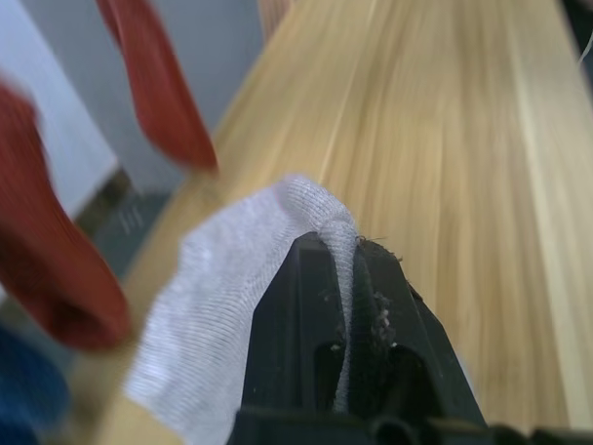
camera depth of pixel (495, 234) (mm)	233
camera depth of pixel (479, 137) (mm)	291
camera depth of pixel (328, 351) (mm)	60
camera depth of pixel (442, 112) (mm)	321
camera depth of pixel (447, 166) (mm)	279
